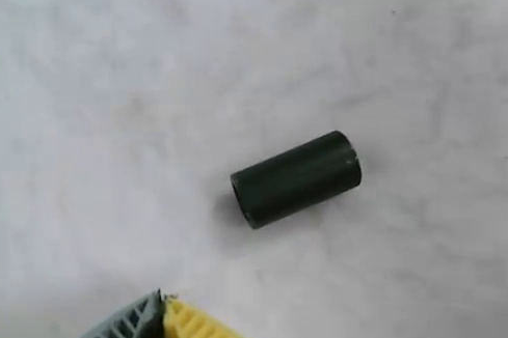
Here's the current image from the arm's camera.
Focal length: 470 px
Query: What is the true length of the black sleeve at (x=297, y=178), not its size in pixels? Reply in plain English.
Result: At its longest, the black sleeve at (x=297, y=178) measures roughly 3.6 cm.
Query: Width of the black sleeve at (x=297, y=178) please. Reply in plain English.
Result: From the image, the width of the black sleeve at (x=297, y=178) is estimated at 1.7 cm.
Query: Guess how far the black sleeve at (x=297, y=178) is from the lens. Reply in plain English.
Result: Measured from the camera, the black sleeve at (x=297, y=178) is 13.3 cm away.
